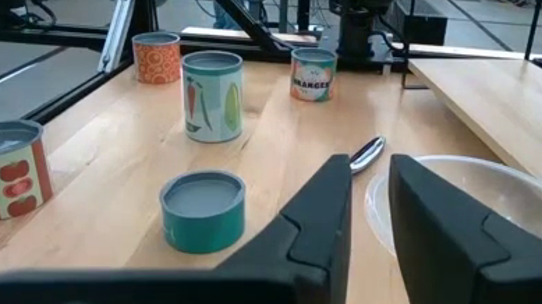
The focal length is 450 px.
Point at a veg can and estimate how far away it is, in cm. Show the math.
Pixel: (213, 67)
Endpoints: (211, 50), (211, 141)
Size in the image = 141 - 50 = 91 px
Actual size ≈ 10.4 cm
Depth = focal length × actual size / size in the image = 450 × 10.4 / 91 = 51.4 cm
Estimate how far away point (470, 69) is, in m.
0.645
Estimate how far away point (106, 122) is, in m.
0.521
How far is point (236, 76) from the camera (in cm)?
48.1
